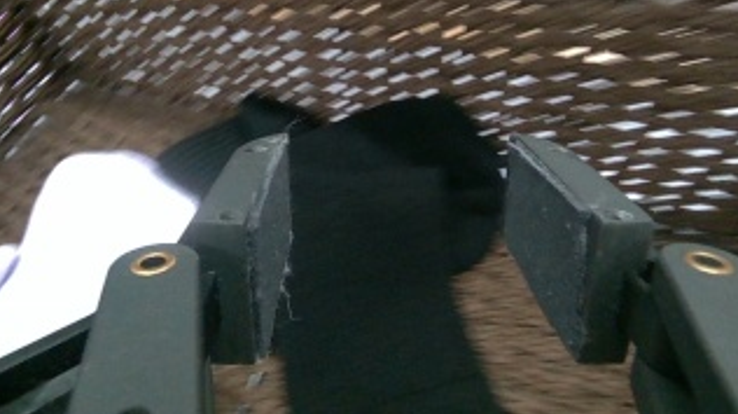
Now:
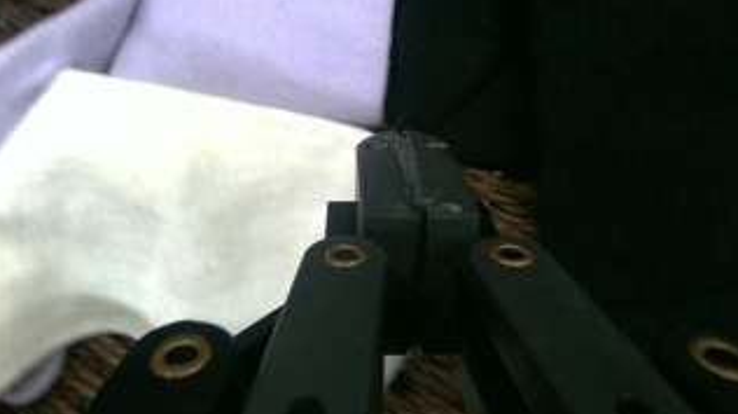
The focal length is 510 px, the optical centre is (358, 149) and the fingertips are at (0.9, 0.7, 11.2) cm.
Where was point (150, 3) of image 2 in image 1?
[23, 261]
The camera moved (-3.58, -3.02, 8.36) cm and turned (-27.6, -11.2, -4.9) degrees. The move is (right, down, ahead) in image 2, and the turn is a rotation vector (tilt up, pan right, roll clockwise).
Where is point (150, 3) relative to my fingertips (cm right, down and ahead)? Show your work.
Same point in image 1: (23, 261)
Lens distortion: small, but the parallax is too slight for a reliable depth
Estimated depth: about 15.5 cm
Right of the camera = (x - centre x) * depth / focal length = (150 - 358) * 15.5 / 510 = -6.3 cm
Down from the camera = (y - centre y) * depth / focal length = (3 - 149) * 15.5 / 510 = -4.4 cm
Offset = (right, down, depth) - fingertips = (-6.3, -4.4, 15.5) - (0.9, 0.7, 11.2) = (-7.2, -5.1, 4.3) cm
Between the fingers? no
